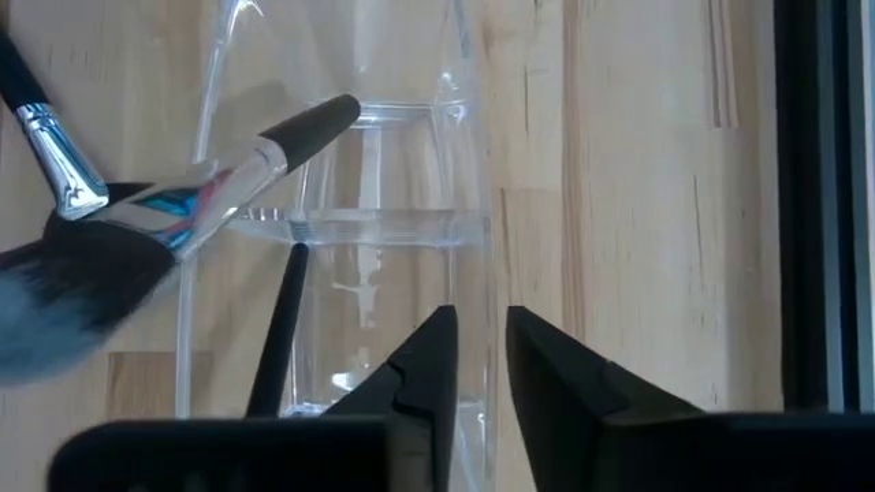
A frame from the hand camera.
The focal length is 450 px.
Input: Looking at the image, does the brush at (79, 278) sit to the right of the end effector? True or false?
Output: false
